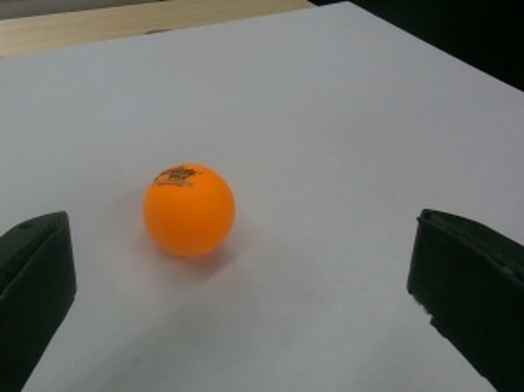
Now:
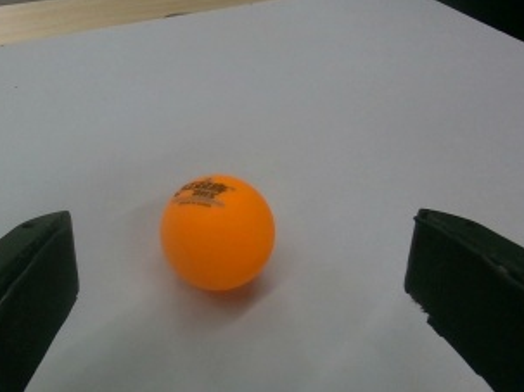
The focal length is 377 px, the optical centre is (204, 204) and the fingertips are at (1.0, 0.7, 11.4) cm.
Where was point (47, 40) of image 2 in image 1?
[40, 53]
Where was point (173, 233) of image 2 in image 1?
[153, 209]
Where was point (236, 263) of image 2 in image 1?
[203, 231]
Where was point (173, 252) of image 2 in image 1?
[153, 224]
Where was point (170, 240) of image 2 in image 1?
[150, 215]
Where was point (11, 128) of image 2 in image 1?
[10, 130]
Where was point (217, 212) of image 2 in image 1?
[187, 191]
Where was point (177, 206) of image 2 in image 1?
[156, 187]
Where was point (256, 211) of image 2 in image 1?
[219, 191]
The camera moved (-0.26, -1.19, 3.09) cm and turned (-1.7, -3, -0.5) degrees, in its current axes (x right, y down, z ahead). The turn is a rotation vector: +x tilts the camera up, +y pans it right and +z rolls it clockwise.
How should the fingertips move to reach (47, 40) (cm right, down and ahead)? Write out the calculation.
Match in image 1: (40, 53)
Lens distortion: small
Without the rotation = (40, 53) rotated by (1.7, 3, 0.5) degrees = (62, 42)
Shift in x = 62 − 47 = 15 px
Pixels from centre = 62 − 204 = -142 px
Depth = (focal length × move right − pixels from centre × move ahead) ÷ shift = (377 × (-0.26) − (-142) × 3.09) ÷ 15 = (-98.02 − (-438.78)) ÷ 15 = 340.76 ÷ 15 = 22.7 cm
Right of the camera = (x − centre x) × depth ÷ focal length = (47 − 204) × 22.7 ÷ 377 = -9.5 cm
Down from the camera = (y − centre y) × depth ÷ focal length = (40 − 204) × 22.7 ÷ 377 = -9.9 cm
From the fingertips = (right, down, depth) − fingertips = (-9.5, -9.9, 22.7) − (1.0, 0.7, 11.4) = (-10.5, -10.6, 11.3) cm
Between the fingers? no
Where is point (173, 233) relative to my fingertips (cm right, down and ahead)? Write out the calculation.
Match in image 1: (153, 209)
Lens distortion: small
Without the rotation = (153, 209) rotated by (1.7, 3, 0.5) degrees = (173, 197)
Shift in y = 197 − 233 = -36 px
Pixels from centre = 197 − 204 = -7 px
Depth = (focal length × move down − pixels from centre × move ahead) ÷ shift = (377 × (-1.19) − (-7) × 3.09) ÷ (-36) = (-448.63 − (-21.63)) ÷ (-36) = -427 ÷ (-36) = 11.9 cm
Right of the camera = (x − centre x) × depth ÷ focal length = (173 − 204) × 11.9 ÷ 377 = -1.0 cm
Down from the camera = (y − centre y) × depth ÷ focal length = (233 − 204) × 11.9 ÷ 377 = 0.9 cm
From the fingertips = (right, down, depth) − fingertips = (-1.0, 0.9, 11.9) − (1.0, 0.7, 11.4) = (-2.0, 0.2, 0.5) cm
Between the fingers? yes
